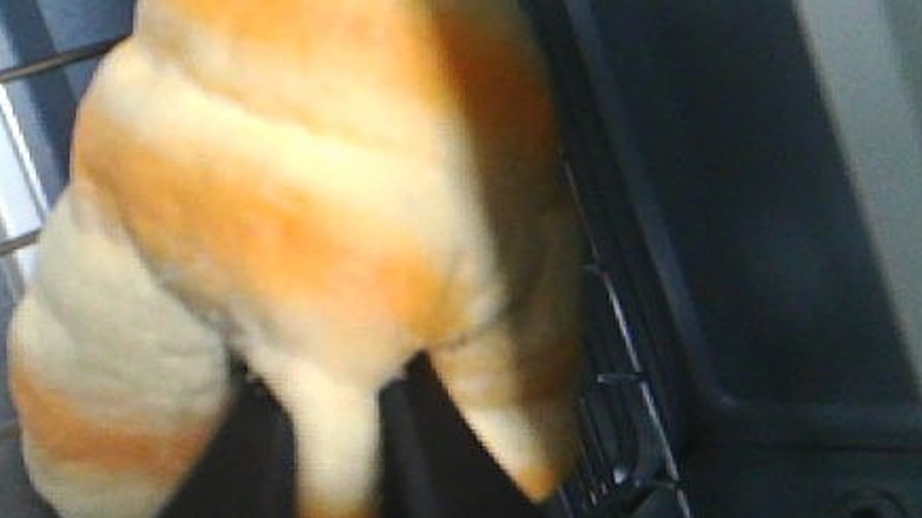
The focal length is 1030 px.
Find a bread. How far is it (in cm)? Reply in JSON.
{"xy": [318, 195], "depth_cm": 10.4}
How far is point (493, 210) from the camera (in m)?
0.116
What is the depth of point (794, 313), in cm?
27.2
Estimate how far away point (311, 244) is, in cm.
10.4
